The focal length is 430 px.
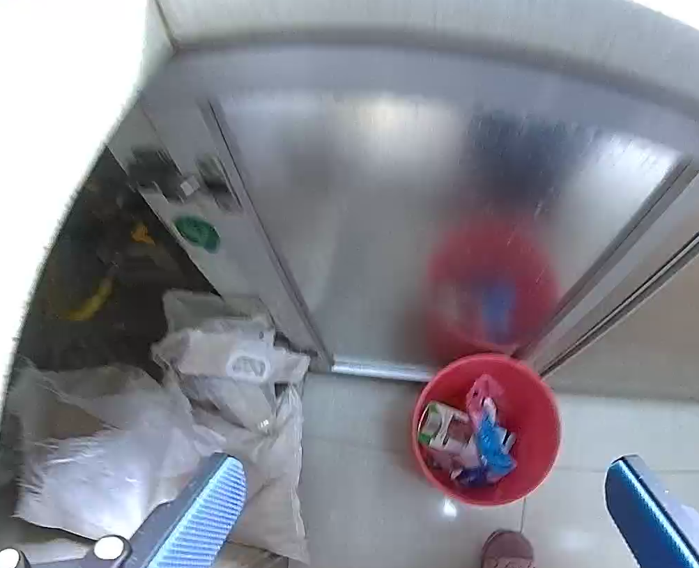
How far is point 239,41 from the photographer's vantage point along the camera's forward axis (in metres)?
0.179

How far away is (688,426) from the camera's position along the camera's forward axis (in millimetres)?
673

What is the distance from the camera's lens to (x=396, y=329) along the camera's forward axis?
22.05 inches

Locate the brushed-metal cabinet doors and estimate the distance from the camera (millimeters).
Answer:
(388, 198), 298 millimeters

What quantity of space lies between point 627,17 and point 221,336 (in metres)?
0.531

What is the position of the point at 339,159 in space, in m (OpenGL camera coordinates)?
(-0.008, 0.078, -0.263)

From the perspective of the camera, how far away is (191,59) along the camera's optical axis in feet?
0.630

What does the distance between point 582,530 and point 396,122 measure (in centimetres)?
79.5

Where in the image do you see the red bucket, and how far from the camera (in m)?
(538,421), 0.560 m

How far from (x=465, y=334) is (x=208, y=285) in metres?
0.336

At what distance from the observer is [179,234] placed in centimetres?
38.7

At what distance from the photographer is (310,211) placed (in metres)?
0.330

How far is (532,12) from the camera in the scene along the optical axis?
135 millimetres

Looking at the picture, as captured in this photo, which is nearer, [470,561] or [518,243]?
[518,243]

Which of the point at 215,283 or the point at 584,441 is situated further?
the point at 584,441

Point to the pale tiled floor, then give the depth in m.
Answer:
(360, 533), 0.666 m

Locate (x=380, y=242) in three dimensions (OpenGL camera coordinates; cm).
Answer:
(2.6, 3.5, -35.8)

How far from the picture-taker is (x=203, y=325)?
0.517m

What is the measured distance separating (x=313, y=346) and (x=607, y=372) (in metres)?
0.467

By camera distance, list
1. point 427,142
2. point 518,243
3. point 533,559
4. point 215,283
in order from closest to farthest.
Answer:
point 427,142, point 518,243, point 215,283, point 533,559
